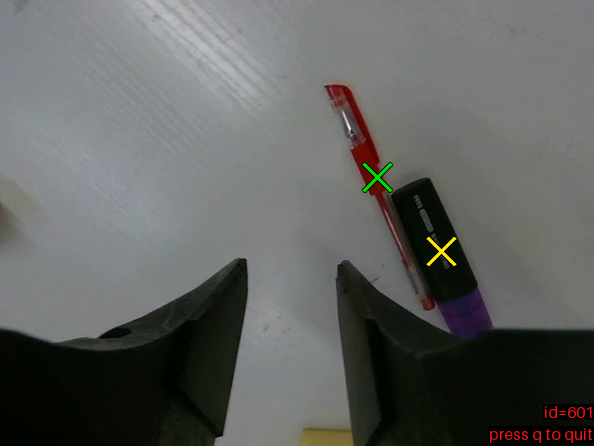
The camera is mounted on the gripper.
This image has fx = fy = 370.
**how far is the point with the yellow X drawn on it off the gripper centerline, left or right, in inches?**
right: 3.3 inches

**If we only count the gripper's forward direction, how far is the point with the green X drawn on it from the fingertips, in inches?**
2.8 inches

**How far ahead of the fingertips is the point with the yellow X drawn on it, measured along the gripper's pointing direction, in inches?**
1.6 inches

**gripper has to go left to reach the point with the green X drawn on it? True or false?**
false

